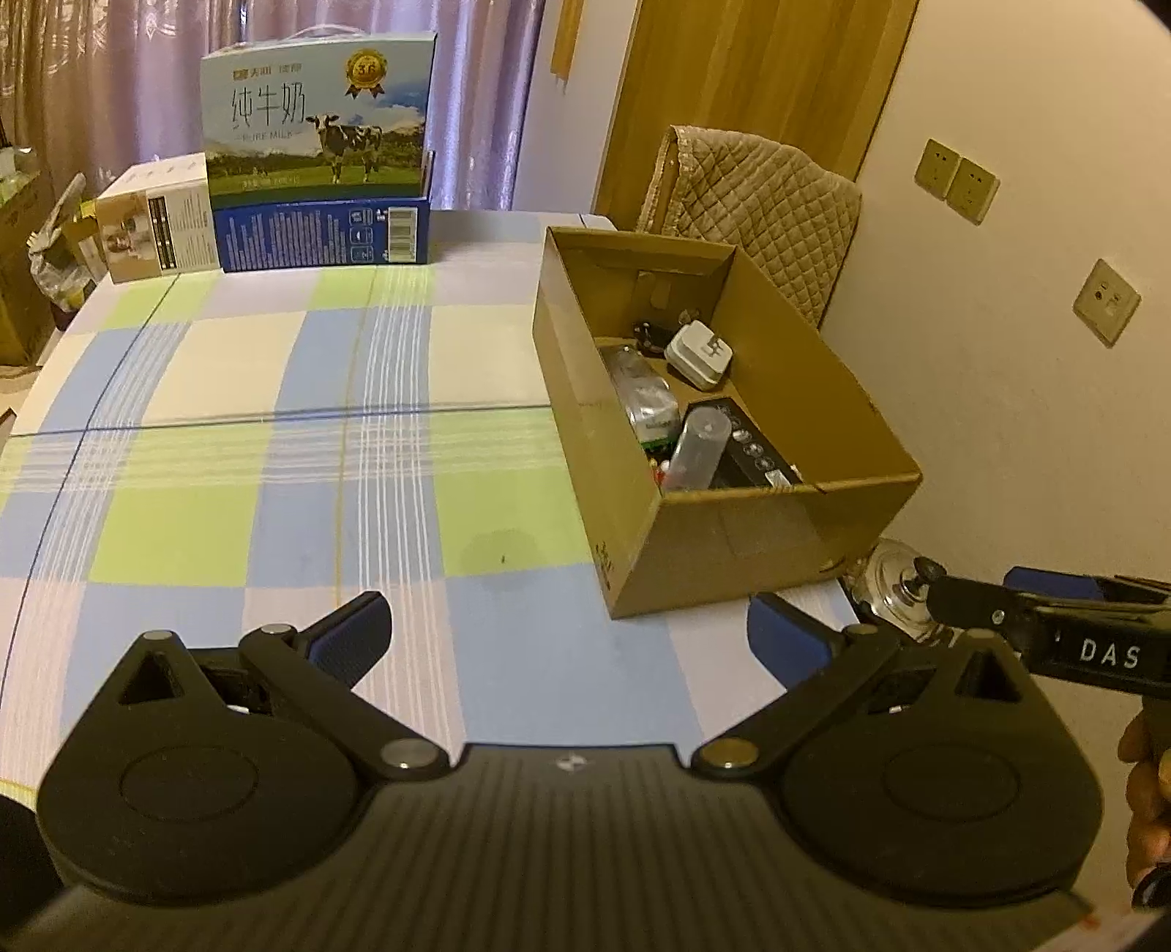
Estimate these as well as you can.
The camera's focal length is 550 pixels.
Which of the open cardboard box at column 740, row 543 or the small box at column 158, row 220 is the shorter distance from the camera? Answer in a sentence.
That would be the open cardboard box.

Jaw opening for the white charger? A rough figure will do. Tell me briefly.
Looks like 68 mm.

